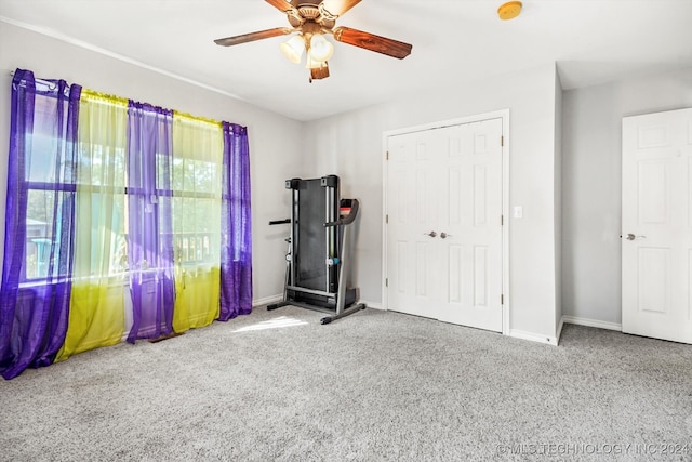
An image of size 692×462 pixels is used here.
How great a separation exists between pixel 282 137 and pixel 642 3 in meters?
3.68

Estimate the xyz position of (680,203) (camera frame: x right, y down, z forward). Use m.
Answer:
(2.99, -0.24, 3.03)

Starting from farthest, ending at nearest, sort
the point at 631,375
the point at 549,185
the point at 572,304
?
the point at 572,304 → the point at 549,185 → the point at 631,375

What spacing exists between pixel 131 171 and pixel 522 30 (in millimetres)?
3384

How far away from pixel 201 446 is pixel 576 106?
439cm

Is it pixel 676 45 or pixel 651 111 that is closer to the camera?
pixel 676 45

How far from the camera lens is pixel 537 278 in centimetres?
314

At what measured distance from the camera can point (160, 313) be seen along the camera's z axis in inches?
126

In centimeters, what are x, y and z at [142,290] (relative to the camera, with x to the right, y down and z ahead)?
(-186, 54, 309)

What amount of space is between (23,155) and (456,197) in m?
3.69

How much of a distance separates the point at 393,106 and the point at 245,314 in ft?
9.82

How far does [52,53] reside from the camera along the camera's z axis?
263 centimetres

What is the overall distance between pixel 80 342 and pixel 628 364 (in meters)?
4.31

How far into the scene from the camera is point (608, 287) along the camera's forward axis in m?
3.47

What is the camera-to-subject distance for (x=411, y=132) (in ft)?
12.7

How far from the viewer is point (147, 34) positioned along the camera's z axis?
260 cm

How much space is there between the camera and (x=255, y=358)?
107 inches

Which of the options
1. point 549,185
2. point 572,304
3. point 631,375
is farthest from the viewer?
point 572,304

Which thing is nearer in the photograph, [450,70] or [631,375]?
[631,375]

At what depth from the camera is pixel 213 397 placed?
6.95ft

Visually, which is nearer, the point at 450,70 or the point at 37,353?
the point at 37,353

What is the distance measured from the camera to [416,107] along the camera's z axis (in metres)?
3.84

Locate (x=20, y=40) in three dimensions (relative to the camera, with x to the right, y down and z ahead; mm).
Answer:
(-2390, -1395, 2480)
